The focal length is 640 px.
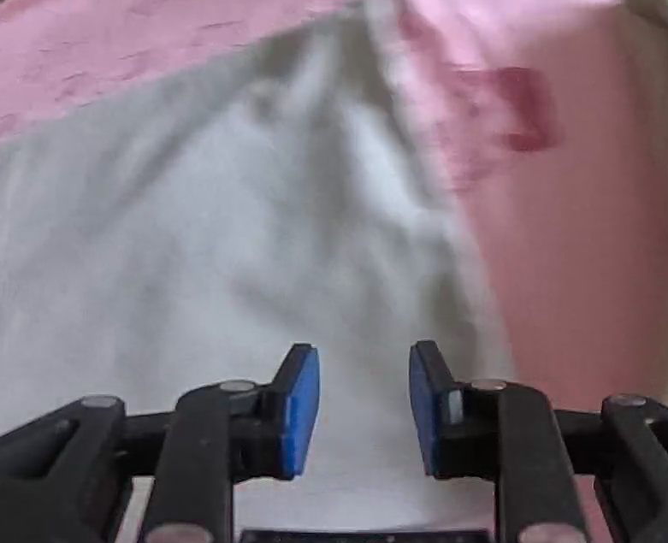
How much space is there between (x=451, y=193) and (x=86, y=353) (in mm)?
158

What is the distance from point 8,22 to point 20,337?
0.35 m

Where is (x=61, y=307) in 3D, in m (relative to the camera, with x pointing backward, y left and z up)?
(-0.264, 0.120, -0.018)

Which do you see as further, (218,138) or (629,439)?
(218,138)

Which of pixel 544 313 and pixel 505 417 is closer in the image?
pixel 505 417

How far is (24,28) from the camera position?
0.45 m

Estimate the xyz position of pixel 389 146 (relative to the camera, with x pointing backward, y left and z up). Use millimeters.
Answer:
(-249, -22, 49)

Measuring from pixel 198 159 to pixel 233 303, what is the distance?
81 mm

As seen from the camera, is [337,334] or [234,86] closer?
[337,334]

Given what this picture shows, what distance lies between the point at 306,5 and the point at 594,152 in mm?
189

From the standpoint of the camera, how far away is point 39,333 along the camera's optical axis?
10.24 inches

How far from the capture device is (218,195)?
0.27m

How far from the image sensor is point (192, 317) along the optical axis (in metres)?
0.24

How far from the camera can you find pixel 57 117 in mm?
347

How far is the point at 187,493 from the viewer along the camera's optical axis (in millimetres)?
68

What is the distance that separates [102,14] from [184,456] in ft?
1.38

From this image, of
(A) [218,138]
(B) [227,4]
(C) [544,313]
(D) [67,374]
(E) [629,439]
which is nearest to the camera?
(E) [629,439]

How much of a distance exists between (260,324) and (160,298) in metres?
0.05

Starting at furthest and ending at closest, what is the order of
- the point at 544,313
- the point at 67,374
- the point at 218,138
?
the point at 218,138, the point at 67,374, the point at 544,313

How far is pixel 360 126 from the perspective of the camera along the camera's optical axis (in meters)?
0.26

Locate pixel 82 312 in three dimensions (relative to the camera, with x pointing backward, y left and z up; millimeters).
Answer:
(-258, 107, -19)

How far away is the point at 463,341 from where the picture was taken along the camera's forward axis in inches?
7.94

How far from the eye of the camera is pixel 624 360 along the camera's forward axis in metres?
0.18
